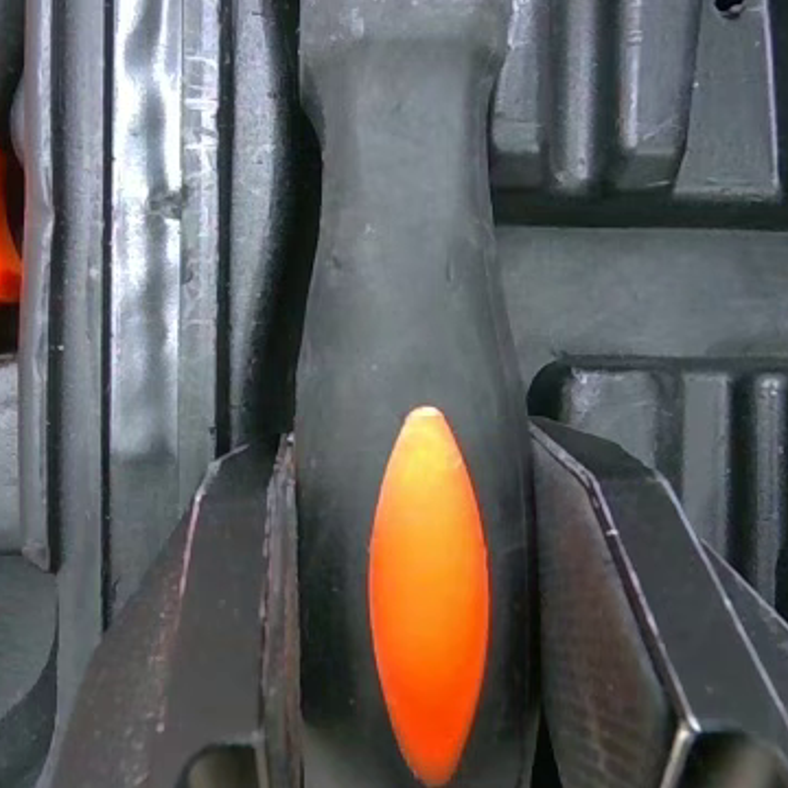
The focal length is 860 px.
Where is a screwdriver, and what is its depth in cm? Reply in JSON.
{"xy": [401, 307], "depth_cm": 8.0}
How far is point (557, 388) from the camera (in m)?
0.11
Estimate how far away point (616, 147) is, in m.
0.10
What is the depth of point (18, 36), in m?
0.11
